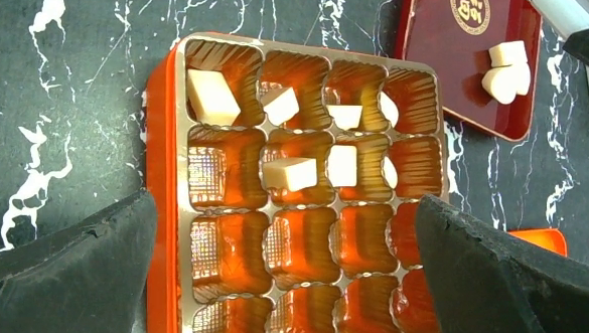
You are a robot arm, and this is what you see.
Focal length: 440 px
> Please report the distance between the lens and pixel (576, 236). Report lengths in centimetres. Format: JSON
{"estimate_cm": 47.5}
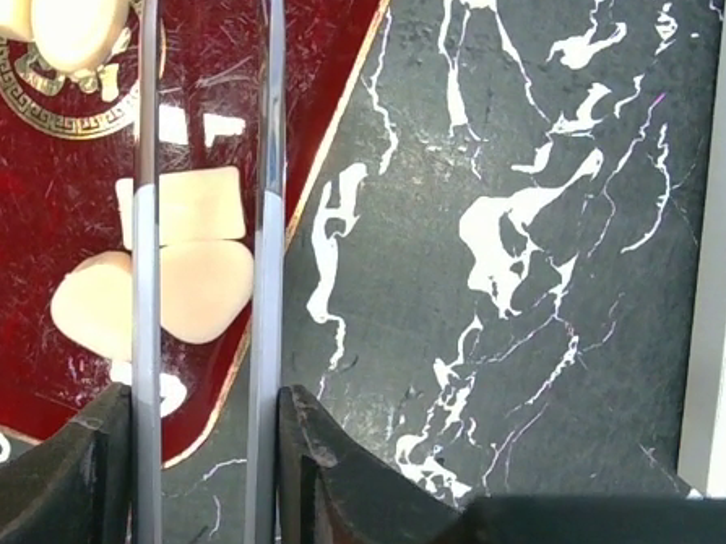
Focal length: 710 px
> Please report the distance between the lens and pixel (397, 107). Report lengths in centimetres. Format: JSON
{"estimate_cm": 22.6}
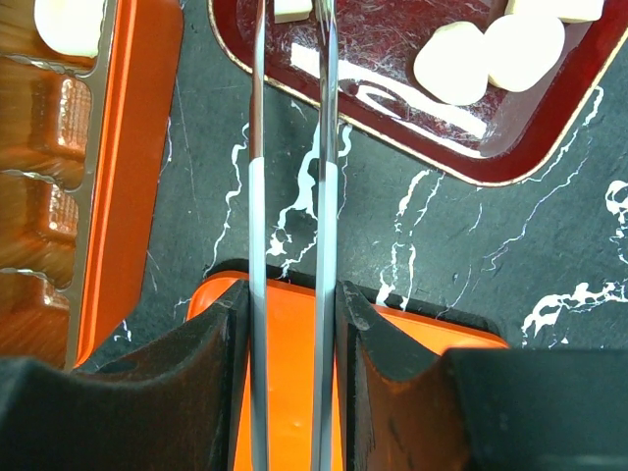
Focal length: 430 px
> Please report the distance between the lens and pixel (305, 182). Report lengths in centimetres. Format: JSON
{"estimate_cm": 22.0}
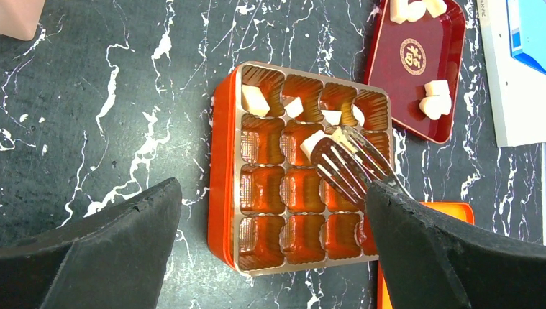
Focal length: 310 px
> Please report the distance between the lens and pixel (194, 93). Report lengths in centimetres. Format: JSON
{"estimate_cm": 30.6}
